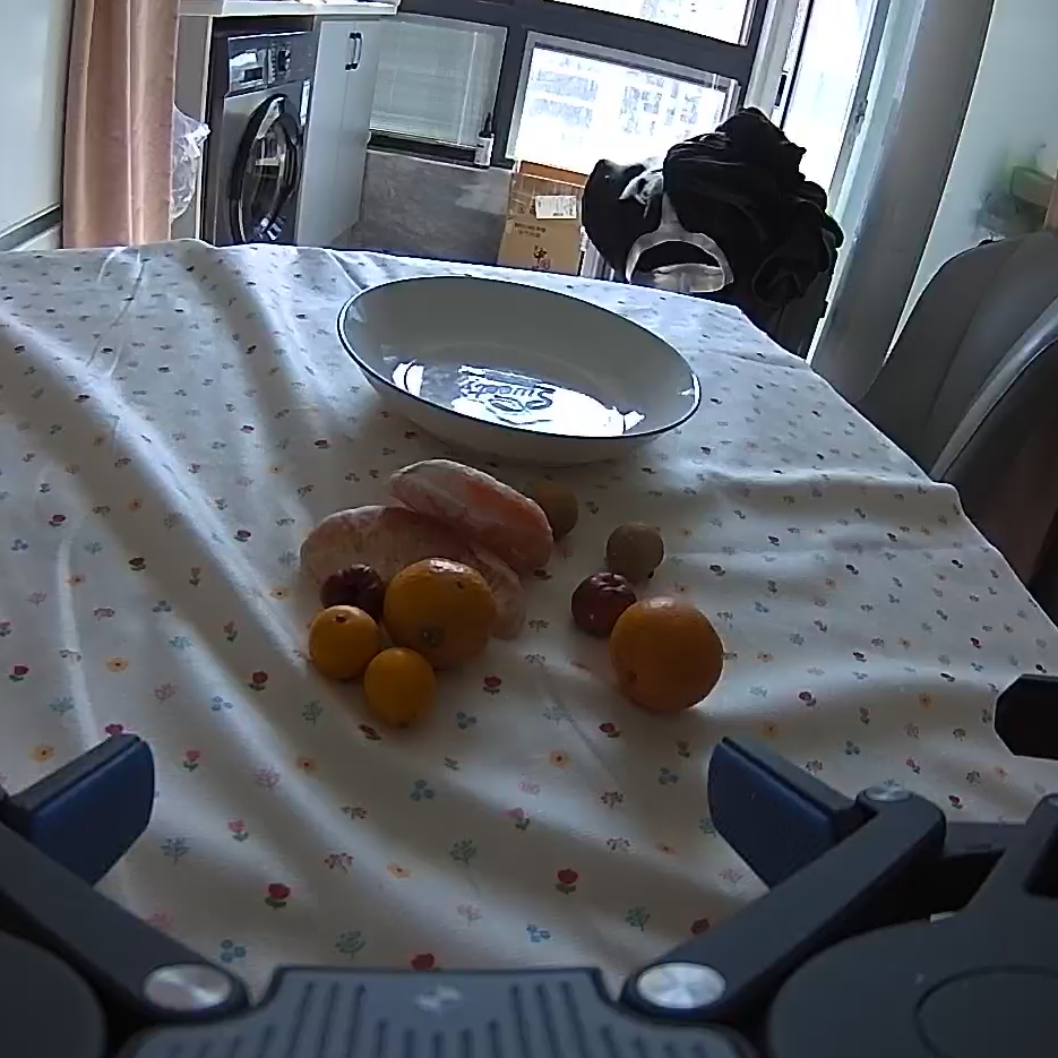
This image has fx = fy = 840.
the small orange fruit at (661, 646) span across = 39 mm
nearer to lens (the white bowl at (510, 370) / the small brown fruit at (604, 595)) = the small brown fruit
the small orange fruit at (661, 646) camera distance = 286 mm
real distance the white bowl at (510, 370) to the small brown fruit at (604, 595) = 219 mm
